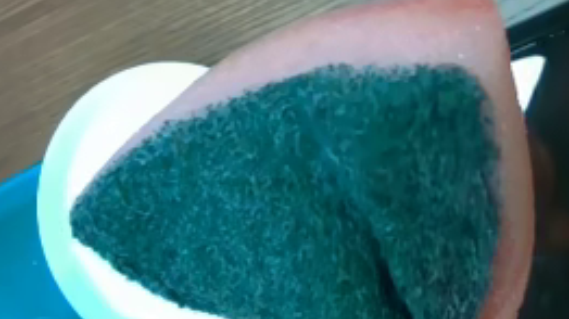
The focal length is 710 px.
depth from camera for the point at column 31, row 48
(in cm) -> 53.0 cm
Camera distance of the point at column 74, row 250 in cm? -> 48.4 cm
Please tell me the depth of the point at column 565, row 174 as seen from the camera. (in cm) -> 38.8 cm
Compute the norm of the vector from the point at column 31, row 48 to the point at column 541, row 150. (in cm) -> 36.0 cm
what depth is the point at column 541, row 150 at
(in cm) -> 39.2 cm
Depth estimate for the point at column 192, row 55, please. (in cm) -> 48.2 cm
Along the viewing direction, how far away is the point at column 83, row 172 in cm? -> 47.9 cm
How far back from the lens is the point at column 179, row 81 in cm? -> 45.4 cm
